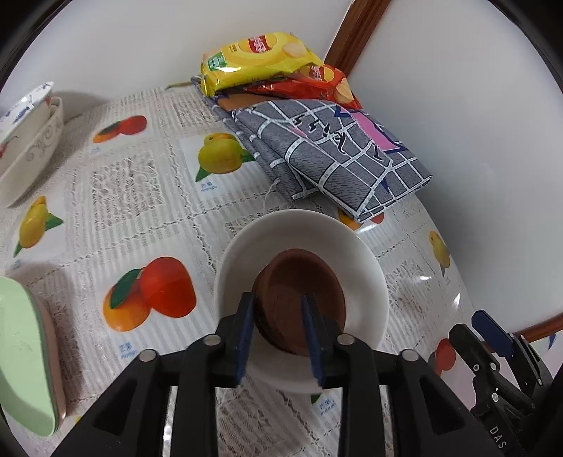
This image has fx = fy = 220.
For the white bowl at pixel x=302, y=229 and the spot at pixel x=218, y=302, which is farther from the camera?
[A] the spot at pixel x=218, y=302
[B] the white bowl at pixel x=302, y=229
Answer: [B]
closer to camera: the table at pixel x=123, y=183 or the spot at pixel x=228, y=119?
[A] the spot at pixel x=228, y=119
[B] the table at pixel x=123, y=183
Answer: [B]
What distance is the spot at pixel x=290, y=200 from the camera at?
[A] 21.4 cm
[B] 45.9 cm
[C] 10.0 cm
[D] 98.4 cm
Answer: [A]
